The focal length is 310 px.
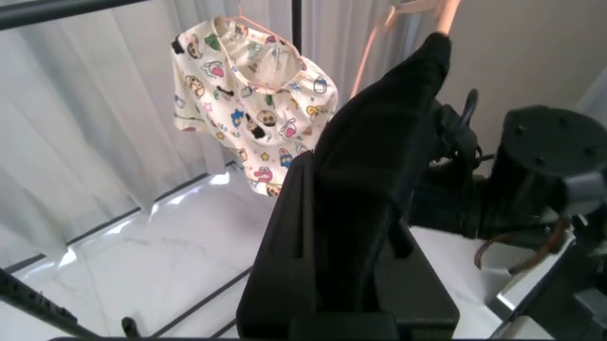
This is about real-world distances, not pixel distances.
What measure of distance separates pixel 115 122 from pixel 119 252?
57.9 cm

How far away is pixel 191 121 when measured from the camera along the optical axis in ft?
2.715

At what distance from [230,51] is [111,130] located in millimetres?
897

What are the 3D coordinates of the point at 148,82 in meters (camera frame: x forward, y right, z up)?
(1.244, -0.621, 0.366)

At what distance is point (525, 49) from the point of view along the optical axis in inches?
49.20

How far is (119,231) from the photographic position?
4.738 feet

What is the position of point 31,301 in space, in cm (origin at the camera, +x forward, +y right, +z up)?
(62.8, -55.3, -26.4)

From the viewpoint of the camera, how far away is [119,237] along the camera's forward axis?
1425 millimetres

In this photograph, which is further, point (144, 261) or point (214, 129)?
point (144, 261)

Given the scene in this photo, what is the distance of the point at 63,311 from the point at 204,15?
1035 millimetres

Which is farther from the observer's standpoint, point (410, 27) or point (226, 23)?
point (410, 27)

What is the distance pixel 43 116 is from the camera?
107.3 centimetres

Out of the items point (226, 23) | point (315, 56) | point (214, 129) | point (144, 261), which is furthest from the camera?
point (315, 56)

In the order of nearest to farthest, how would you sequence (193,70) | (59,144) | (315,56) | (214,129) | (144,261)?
1. (193,70)
2. (214,129)
3. (59,144)
4. (144,261)
5. (315,56)

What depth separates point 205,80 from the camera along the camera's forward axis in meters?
0.707

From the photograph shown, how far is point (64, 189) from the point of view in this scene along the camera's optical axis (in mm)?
1287

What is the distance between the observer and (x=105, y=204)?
143.1cm

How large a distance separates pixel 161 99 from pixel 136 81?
0.137 metres

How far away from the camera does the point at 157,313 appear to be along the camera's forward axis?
3.952 ft

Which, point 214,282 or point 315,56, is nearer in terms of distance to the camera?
point 214,282

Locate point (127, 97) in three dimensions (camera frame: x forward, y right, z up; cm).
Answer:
(122.6, -69.6, 30.4)

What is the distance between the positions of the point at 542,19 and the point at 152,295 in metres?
1.876

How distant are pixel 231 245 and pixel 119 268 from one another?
1.594 ft
